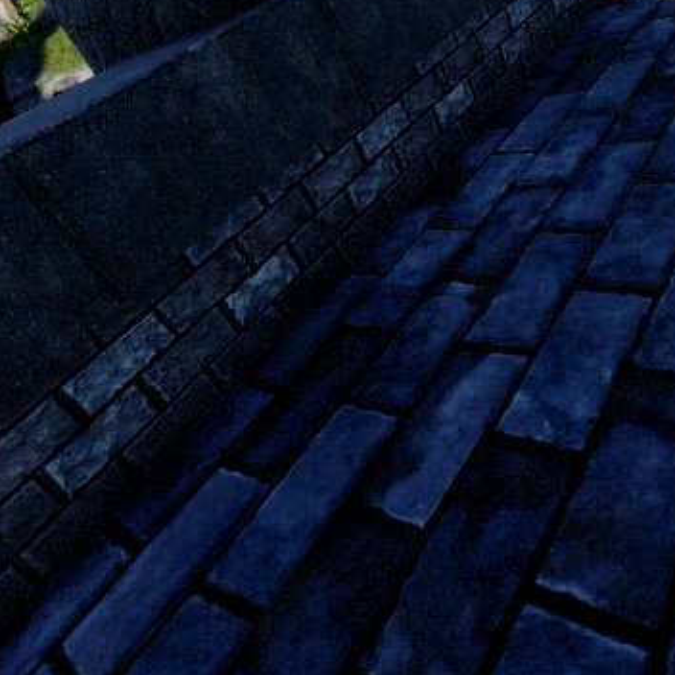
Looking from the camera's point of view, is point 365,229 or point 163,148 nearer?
point 163,148

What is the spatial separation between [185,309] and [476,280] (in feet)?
3.39

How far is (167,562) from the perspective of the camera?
6.19 ft

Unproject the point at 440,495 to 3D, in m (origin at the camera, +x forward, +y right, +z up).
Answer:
(1.59, 0.27, -0.40)

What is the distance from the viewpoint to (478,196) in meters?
2.65

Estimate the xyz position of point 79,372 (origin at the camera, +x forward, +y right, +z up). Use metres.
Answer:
(2.05, -0.76, -0.09)

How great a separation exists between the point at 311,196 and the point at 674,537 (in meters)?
1.84

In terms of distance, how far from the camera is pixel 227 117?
2233 millimetres

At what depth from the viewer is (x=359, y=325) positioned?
2362 mm

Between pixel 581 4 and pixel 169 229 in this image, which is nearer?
pixel 169 229

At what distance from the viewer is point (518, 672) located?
1.19m

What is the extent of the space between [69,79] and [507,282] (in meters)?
19.5

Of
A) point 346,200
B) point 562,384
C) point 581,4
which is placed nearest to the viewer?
point 562,384

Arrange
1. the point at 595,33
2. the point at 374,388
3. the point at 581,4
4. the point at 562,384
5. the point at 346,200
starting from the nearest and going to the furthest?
1. the point at 562,384
2. the point at 374,388
3. the point at 346,200
4. the point at 595,33
5. the point at 581,4

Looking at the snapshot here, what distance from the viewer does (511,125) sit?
3119mm

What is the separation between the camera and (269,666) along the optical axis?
1.50 meters

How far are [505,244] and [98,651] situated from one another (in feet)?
5.80

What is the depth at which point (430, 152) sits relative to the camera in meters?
3.00

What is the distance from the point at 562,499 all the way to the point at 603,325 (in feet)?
1.88

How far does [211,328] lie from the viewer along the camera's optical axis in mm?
2325

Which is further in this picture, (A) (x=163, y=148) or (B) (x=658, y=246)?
(A) (x=163, y=148)

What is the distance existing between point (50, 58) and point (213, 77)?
19346 mm

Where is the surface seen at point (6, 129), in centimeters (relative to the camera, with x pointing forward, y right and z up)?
(235, -115, 75)
